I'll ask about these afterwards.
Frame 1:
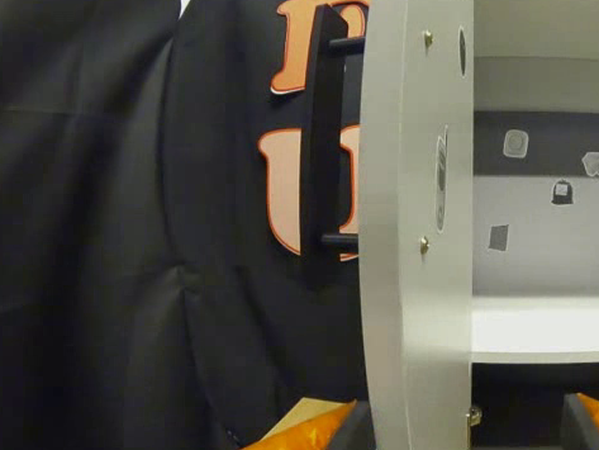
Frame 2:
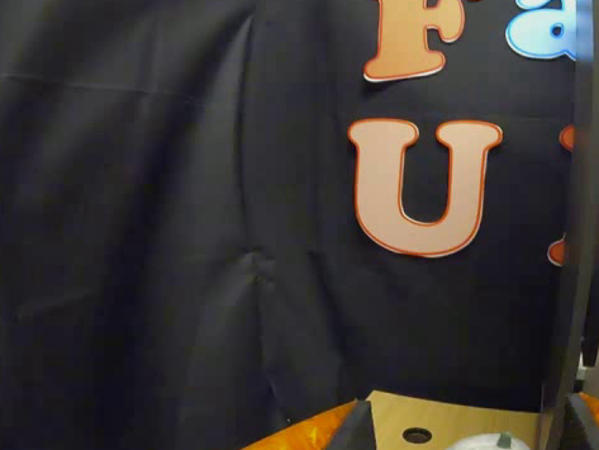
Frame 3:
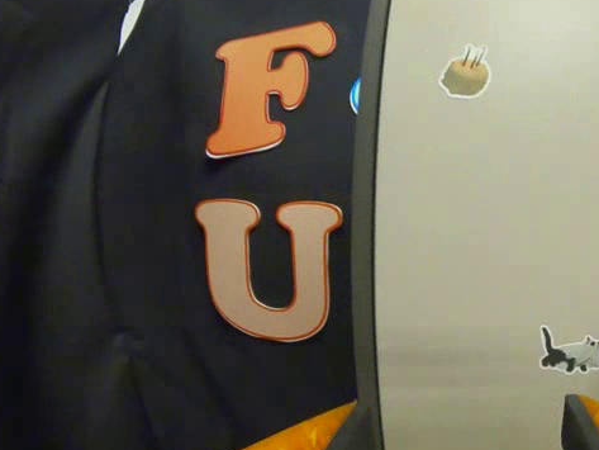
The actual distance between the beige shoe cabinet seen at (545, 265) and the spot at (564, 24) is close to 222 millimetres.
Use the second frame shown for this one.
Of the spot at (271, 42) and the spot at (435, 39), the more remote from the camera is the spot at (271, 42).
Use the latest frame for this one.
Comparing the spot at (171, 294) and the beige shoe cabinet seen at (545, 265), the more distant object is the spot at (171, 294).
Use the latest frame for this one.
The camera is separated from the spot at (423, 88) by 275 millimetres.
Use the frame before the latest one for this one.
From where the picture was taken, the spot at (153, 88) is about 751 millimetres away.
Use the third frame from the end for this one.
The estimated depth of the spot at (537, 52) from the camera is 549 millimetres.
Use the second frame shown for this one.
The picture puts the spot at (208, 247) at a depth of 884 millimetres.
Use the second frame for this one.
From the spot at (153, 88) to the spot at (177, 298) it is 474 millimetres.
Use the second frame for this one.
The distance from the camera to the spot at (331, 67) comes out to 934 millimetres.
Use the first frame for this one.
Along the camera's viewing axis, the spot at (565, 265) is 556 millimetres out.
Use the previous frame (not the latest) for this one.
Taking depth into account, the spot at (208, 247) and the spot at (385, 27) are 692 millimetres apart.
